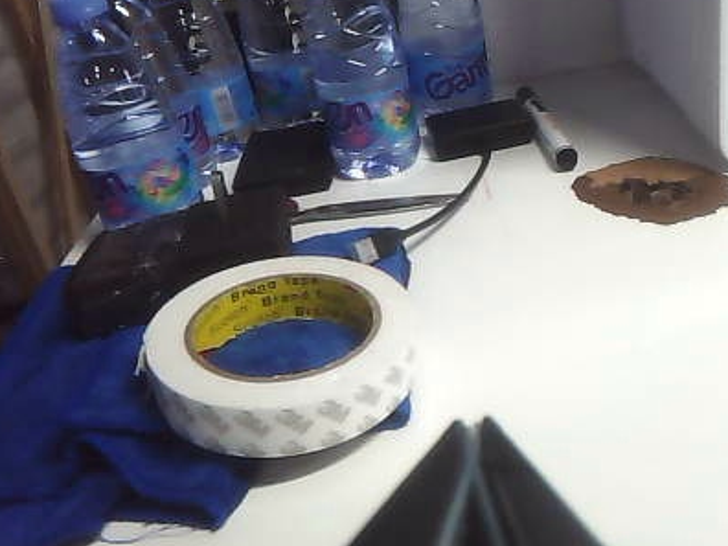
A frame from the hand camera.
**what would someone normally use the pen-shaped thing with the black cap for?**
it's normally used for writing or marking on things.

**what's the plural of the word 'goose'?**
geese

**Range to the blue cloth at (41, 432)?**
about 41.0 centimeters

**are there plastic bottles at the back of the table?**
yes, there are

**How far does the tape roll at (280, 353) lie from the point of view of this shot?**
about 39.5 centimeters

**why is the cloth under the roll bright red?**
it's not red, the cloth under the roll is blue.

